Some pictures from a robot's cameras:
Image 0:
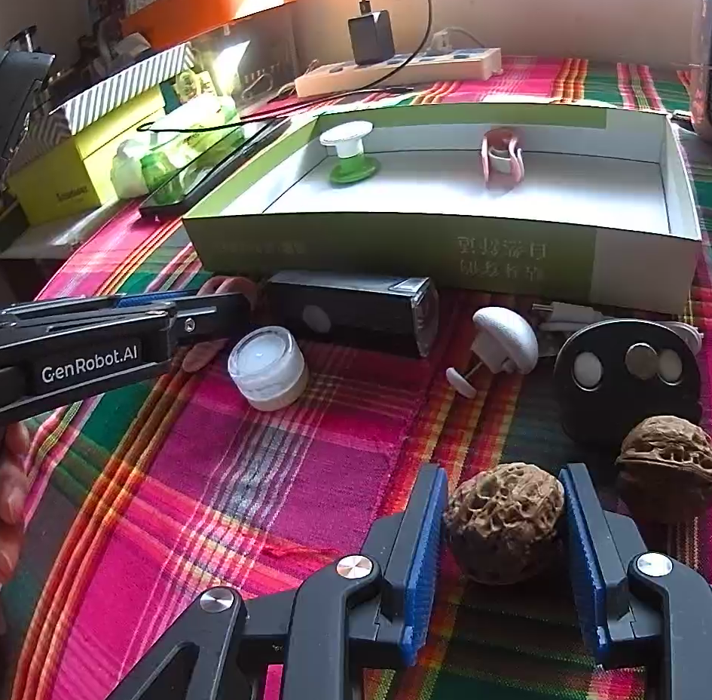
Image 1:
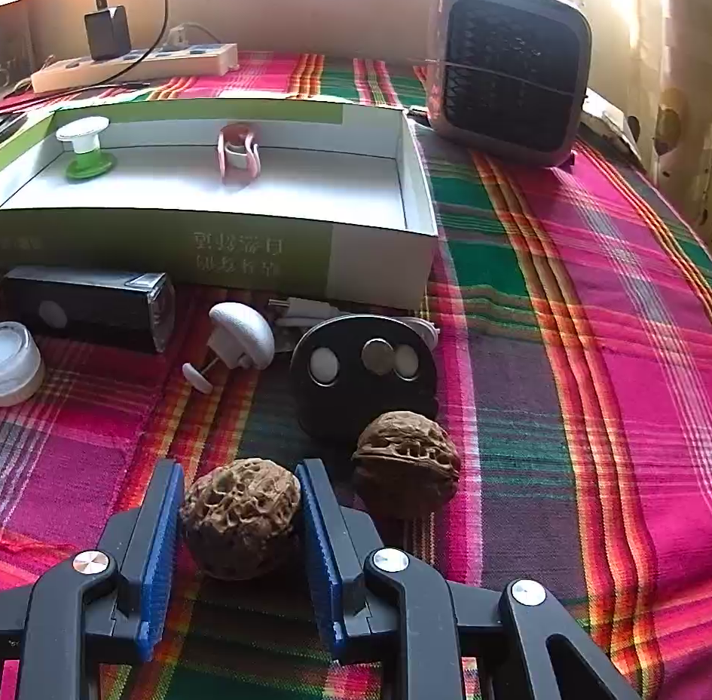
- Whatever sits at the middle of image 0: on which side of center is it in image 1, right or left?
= left
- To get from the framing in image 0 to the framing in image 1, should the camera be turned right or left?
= right
